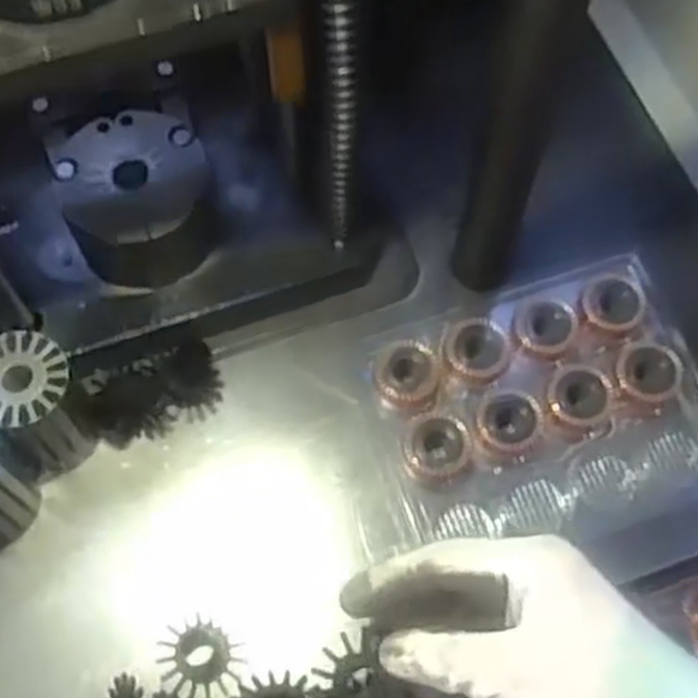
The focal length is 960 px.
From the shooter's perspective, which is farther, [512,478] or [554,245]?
[554,245]

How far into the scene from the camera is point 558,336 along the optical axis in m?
0.573

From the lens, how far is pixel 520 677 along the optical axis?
0.378 meters

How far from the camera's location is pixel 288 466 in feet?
1.848

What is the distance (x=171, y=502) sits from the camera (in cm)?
55.0

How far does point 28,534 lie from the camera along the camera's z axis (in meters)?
0.543

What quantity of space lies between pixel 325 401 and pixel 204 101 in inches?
8.38

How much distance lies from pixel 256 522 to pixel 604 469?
0.202 metres

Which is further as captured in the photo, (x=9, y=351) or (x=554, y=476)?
(x=554, y=476)

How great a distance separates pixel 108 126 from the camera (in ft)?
1.797

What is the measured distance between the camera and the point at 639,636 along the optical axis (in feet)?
1.248

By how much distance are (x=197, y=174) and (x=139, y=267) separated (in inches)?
2.79

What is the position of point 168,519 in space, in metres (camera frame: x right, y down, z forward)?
(-0.103, 0.097, 0.546)

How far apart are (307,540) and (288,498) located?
27 millimetres

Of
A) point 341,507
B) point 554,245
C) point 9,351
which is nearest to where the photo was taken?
point 9,351

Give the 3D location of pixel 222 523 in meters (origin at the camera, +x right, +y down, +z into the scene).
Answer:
(-0.073, 0.100, 0.549)

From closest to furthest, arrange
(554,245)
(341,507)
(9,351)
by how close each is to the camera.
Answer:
(9,351), (341,507), (554,245)

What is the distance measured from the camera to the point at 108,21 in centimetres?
37.6

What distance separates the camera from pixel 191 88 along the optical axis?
24.26 inches

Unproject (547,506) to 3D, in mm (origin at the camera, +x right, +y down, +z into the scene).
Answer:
(112, 89, 546)

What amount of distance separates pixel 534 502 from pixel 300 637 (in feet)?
0.496

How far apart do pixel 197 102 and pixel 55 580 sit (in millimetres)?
308

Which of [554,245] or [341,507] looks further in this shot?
[554,245]
